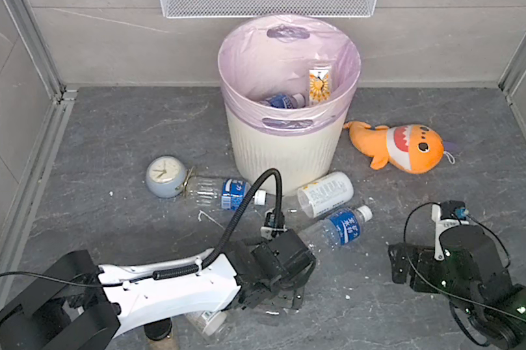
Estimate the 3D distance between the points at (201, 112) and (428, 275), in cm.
66.1
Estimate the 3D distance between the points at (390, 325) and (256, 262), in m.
0.38
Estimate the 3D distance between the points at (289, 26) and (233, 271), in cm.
53.8
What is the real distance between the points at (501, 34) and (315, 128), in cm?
62.6
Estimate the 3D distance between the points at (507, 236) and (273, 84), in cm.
58.0
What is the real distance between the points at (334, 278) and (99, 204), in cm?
51.6
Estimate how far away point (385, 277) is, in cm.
90.6
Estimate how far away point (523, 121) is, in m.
1.23
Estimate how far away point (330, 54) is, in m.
0.96
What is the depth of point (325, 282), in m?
0.91
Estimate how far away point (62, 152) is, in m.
1.10
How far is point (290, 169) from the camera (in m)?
0.93
